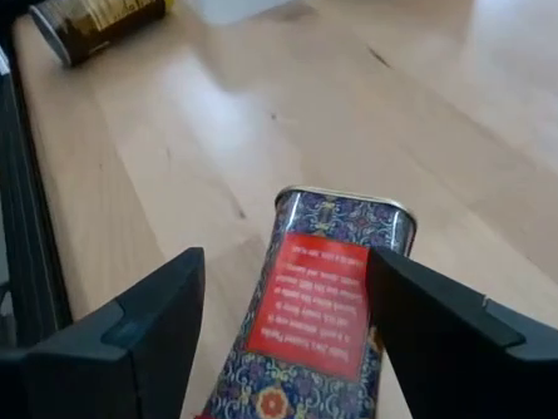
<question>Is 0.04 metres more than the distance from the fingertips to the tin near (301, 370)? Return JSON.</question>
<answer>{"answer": true}</answer>
